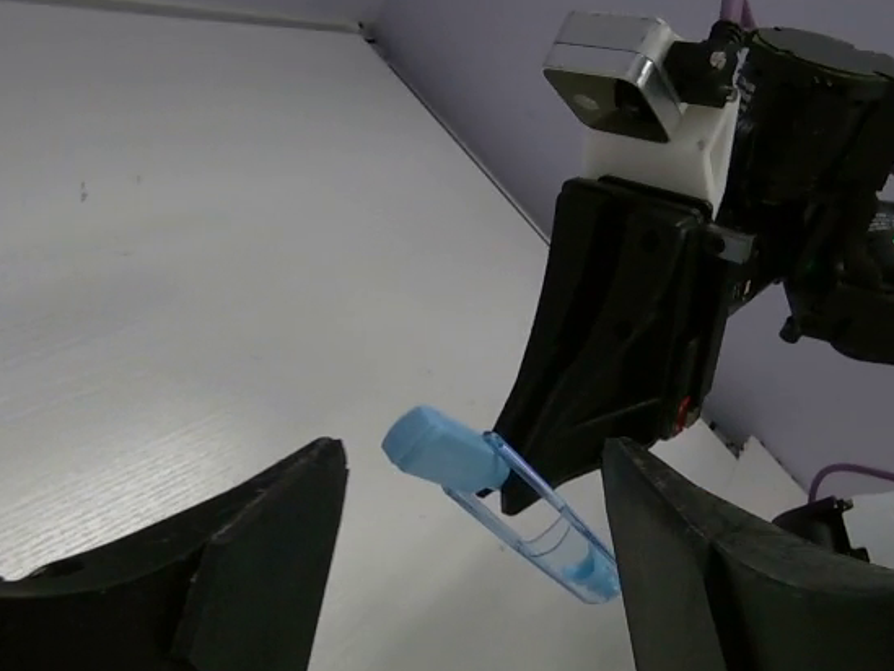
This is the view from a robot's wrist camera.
- forward gap from the gripper tips along the tool axis to the light-blue translucent plastic clip near (432,447): 25 millimetres
- the light-blue translucent plastic clip near (432,447) side relative to gripper (left/right): left
